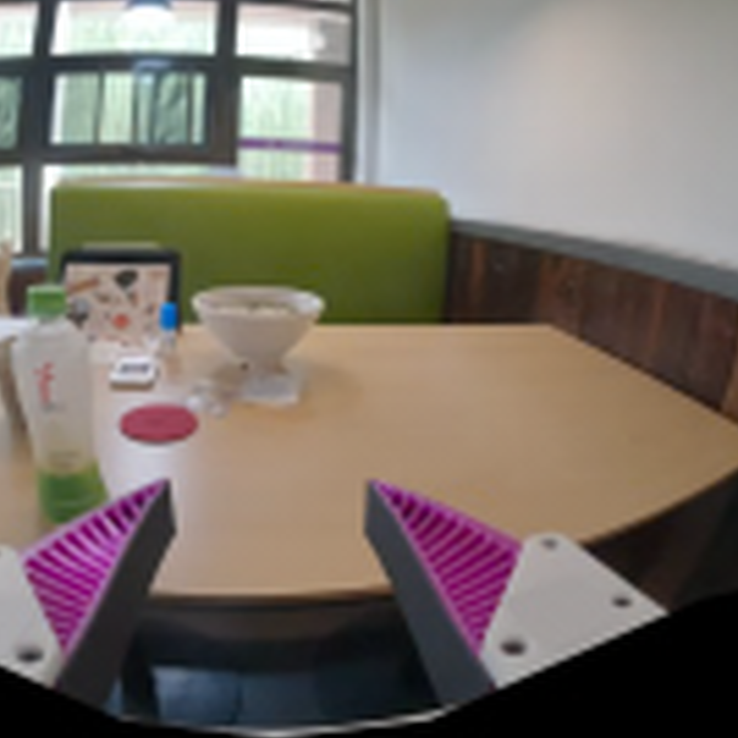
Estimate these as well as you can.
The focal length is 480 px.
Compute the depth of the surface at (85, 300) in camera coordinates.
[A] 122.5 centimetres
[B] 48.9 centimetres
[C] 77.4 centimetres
[C] 77.4 centimetres
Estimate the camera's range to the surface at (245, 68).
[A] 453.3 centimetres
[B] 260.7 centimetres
[B] 260.7 centimetres
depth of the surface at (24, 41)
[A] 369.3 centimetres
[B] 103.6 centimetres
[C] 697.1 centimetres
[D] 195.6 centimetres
[D] 195.6 centimetres
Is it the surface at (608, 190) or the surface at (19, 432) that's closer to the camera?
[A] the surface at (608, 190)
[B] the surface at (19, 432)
[B] the surface at (19, 432)
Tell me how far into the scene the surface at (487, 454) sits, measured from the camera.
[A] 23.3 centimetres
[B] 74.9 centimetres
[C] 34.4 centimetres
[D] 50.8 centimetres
[D] 50.8 centimetres
